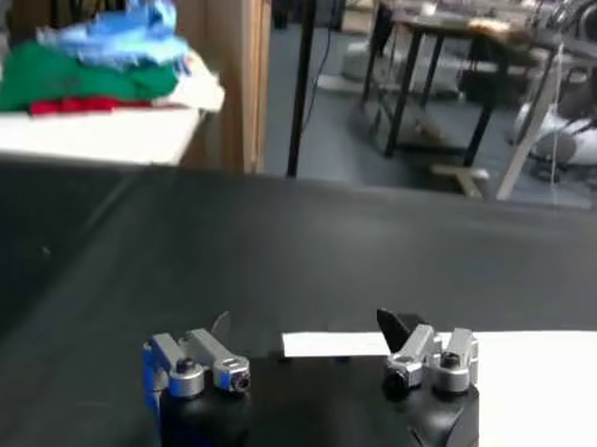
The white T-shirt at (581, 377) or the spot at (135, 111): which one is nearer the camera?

white T-shirt at (581, 377)

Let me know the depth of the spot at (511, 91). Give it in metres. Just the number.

3.578

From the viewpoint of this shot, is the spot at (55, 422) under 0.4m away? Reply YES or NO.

YES.

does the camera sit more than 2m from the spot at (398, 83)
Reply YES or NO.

YES.

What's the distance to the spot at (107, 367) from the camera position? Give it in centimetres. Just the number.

28.0

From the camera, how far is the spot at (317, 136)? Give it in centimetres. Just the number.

263.8

